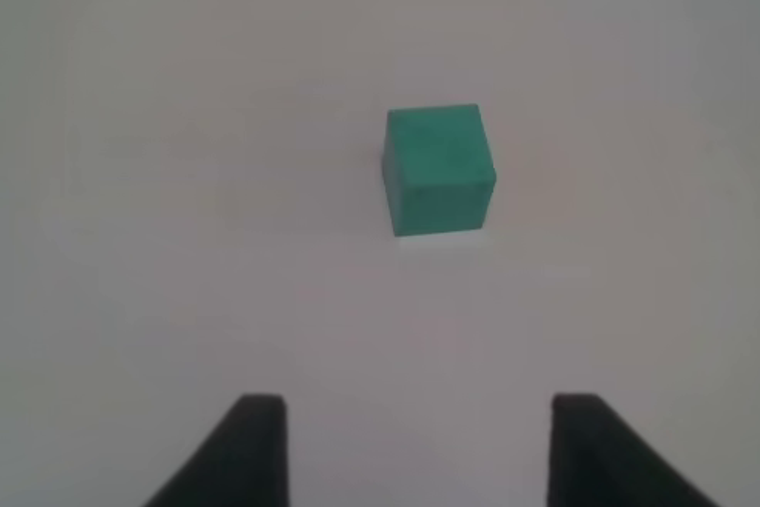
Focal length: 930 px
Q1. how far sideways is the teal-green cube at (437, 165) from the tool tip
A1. right: 0.012 meters

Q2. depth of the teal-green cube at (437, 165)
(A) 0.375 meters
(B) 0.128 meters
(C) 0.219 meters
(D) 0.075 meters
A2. (A)

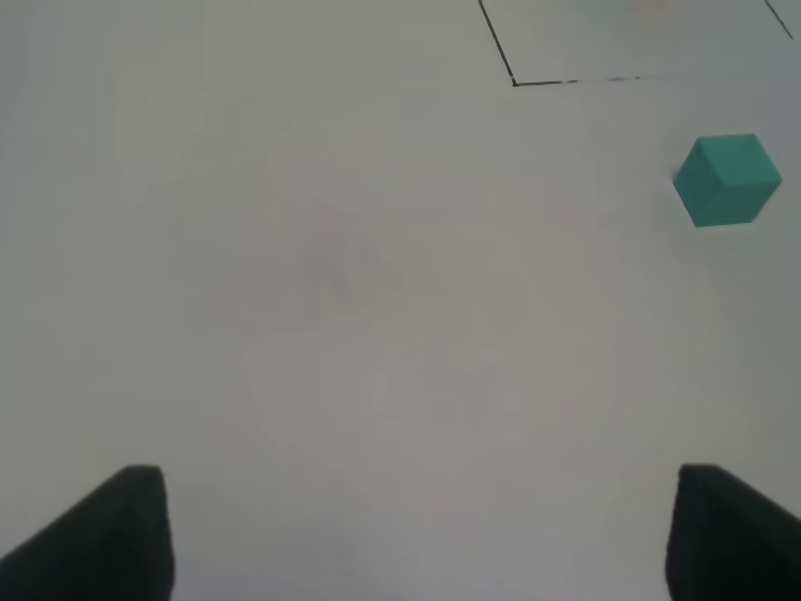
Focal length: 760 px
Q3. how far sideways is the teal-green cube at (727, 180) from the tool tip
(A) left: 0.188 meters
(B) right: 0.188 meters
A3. (B)

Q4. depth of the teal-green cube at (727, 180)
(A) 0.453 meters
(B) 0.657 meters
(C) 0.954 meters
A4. (A)

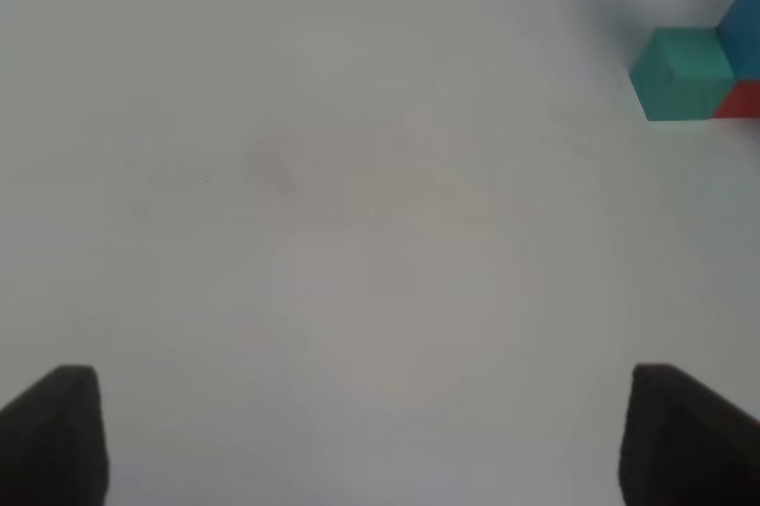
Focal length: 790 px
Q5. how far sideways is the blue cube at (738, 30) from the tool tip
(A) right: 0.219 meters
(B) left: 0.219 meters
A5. (A)

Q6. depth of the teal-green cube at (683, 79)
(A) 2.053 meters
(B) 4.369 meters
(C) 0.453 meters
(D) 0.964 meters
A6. (C)

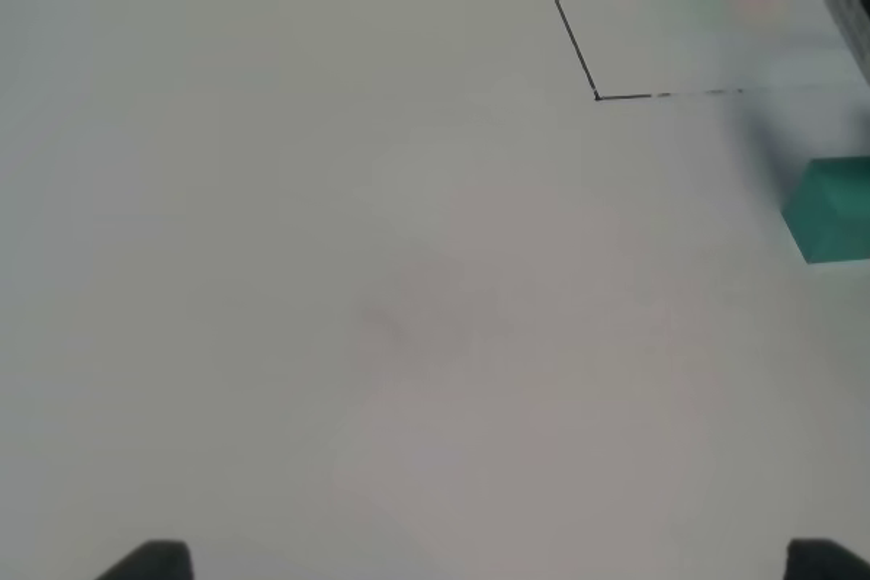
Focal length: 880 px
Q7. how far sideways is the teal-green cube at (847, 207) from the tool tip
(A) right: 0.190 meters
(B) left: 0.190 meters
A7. (A)

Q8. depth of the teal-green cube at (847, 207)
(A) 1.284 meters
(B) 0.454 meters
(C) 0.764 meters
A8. (B)

